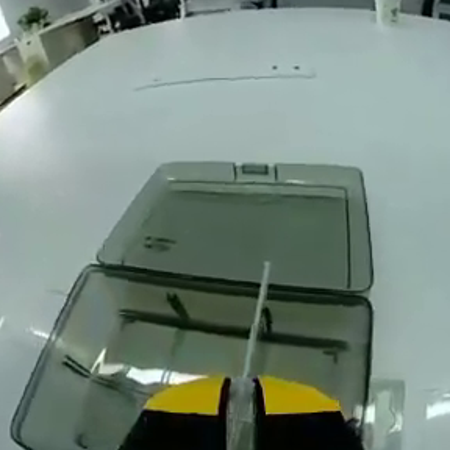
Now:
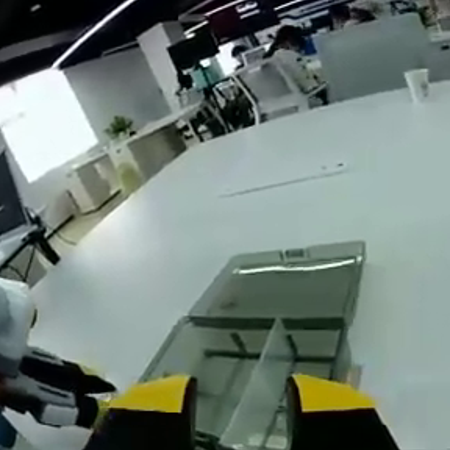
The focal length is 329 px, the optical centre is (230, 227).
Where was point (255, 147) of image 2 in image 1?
[186, 40]
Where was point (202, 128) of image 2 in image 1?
[119, 25]
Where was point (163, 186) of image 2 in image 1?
[69, 77]
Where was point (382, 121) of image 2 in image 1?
[341, 34]
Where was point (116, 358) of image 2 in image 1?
[2, 311]
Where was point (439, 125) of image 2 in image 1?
[412, 54]
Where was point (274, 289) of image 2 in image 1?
[230, 223]
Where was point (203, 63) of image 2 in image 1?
out of view
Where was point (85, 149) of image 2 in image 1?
out of view
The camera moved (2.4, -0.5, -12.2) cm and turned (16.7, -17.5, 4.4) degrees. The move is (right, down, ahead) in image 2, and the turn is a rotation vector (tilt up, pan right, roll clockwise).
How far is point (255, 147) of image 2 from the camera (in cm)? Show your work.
Match in image 1: (186, 40)
Lens distortion: too large to triangulate
Depth by eye ≈ 94.1 cm
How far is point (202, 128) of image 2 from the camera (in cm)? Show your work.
Match in image 1: (119, 25)
Lens distortion: too large to triangulate
Depth by eye ≈ 447.7 cm
